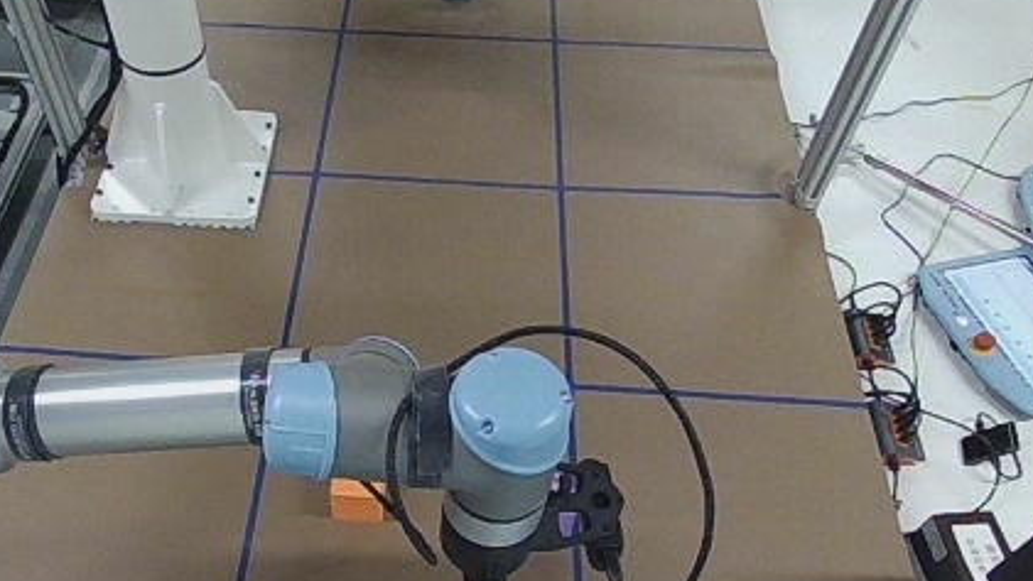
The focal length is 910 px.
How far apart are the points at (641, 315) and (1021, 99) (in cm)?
104.2
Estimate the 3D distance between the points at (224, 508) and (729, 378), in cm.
70.1
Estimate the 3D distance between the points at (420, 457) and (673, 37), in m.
1.434
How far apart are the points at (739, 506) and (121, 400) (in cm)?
77.8
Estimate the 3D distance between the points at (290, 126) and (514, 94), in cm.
39.8
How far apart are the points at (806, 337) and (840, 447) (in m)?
0.183
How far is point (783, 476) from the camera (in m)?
1.153
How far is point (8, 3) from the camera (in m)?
1.234
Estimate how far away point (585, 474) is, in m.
0.694
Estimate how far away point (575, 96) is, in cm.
159.6
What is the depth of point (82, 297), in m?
1.323
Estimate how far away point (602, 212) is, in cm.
142.8
